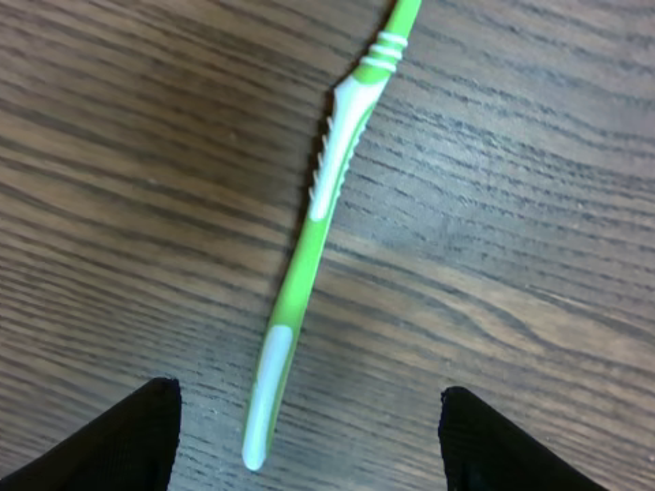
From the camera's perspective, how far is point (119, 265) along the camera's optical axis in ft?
0.429

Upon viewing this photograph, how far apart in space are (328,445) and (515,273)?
81 millimetres

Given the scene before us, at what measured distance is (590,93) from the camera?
0.423 feet

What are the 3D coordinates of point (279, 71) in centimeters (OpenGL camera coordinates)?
(-1.4, 4.9, -12.4)

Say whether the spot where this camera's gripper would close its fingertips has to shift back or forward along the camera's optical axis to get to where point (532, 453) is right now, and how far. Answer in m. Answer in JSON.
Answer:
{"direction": "back", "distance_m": 0.030}

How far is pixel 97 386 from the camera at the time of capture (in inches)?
5.39

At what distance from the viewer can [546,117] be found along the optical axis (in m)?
0.130

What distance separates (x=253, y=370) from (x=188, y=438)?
1.26 inches

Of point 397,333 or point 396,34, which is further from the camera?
point 397,333

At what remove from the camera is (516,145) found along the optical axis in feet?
0.428

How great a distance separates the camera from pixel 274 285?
0.439ft

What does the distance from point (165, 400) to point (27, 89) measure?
9.8 centimetres

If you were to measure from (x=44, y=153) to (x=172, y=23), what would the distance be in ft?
0.172

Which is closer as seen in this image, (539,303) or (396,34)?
(396,34)

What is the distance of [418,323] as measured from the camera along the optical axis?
0.139 meters

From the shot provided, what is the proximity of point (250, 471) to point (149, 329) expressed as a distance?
58 millimetres

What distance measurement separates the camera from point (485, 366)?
0.466ft

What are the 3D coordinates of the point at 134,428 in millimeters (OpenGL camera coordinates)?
(-32, -30, -71)

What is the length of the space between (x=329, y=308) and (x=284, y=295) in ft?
0.053

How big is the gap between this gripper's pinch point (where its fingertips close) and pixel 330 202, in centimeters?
5.4

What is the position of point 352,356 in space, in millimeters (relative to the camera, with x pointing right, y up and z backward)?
(8, -35, -140)

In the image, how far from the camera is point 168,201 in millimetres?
128

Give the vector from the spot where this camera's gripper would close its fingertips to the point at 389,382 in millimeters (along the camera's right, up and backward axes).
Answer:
(25, -10, -47)

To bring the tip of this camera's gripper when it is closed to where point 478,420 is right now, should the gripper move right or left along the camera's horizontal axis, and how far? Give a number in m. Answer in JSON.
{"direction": "right", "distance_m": 0.031}
